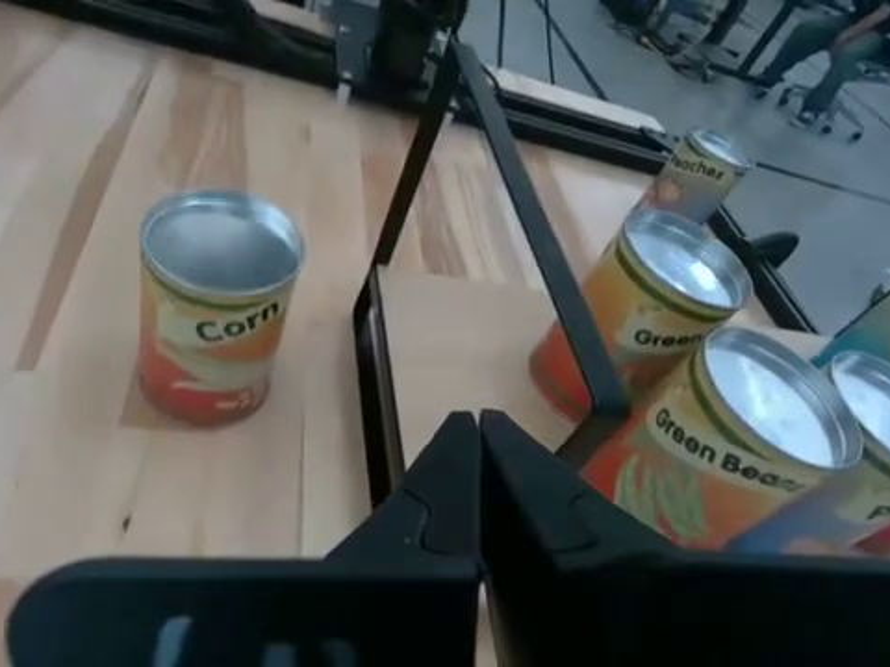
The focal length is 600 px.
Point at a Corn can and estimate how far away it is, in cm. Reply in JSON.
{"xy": [221, 304], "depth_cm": 24.3}
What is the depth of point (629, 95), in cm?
345.9
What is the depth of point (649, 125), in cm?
77.1
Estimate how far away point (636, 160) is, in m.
0.69
